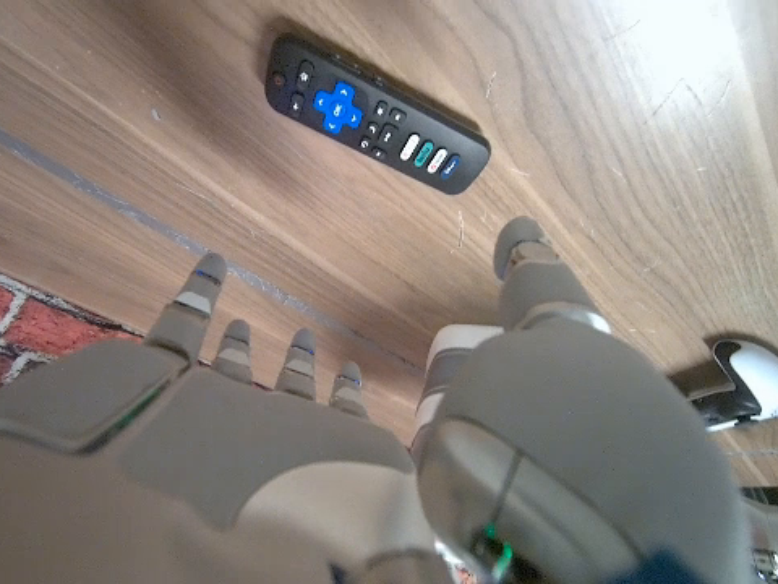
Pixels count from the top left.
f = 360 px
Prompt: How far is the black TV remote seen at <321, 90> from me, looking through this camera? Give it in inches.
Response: The depth is 8.0 in.

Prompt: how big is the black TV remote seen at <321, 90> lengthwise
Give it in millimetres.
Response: Around 138 mm long.

